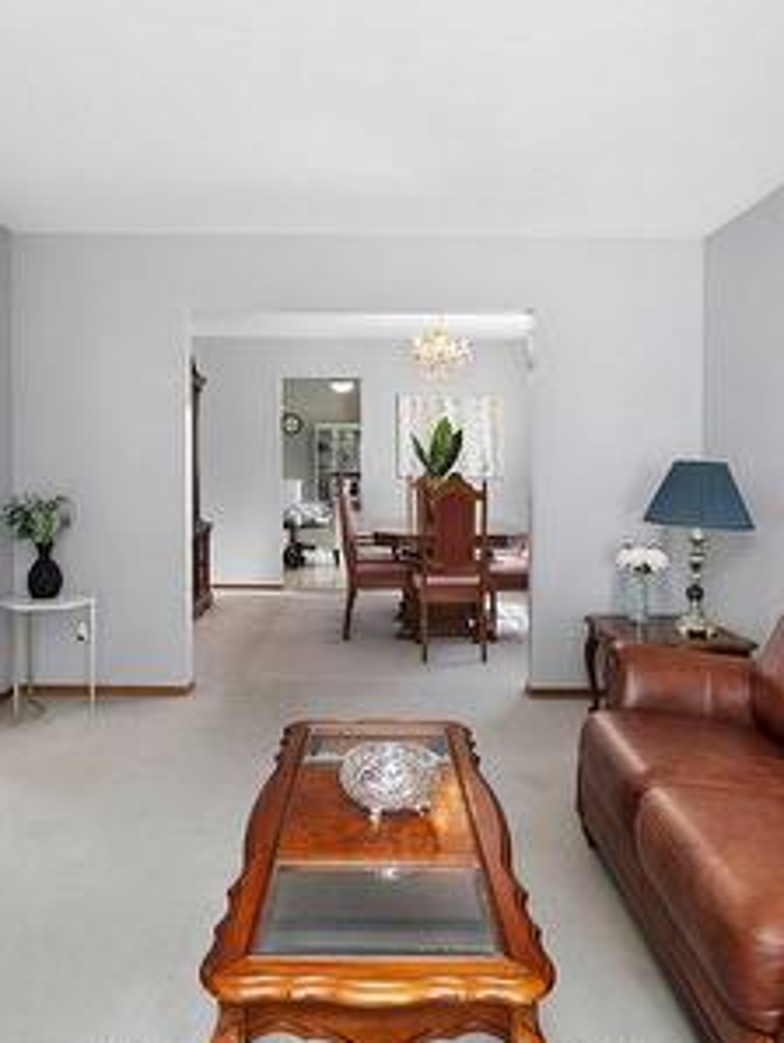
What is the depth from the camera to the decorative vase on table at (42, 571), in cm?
404.7
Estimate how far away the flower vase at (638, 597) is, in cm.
404.1
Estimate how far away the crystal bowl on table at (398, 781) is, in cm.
179.2
